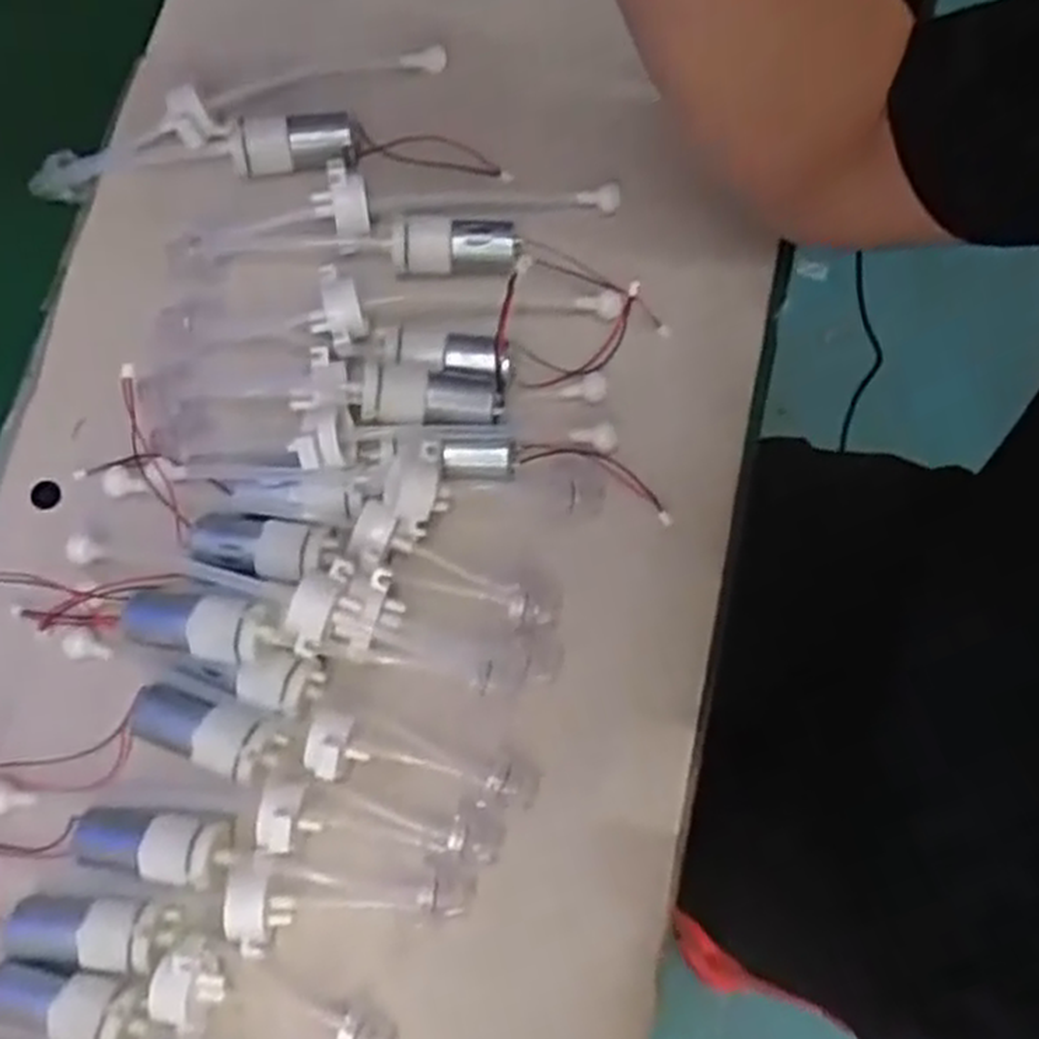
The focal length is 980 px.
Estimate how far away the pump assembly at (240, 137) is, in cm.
46.4
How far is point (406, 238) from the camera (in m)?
0.433
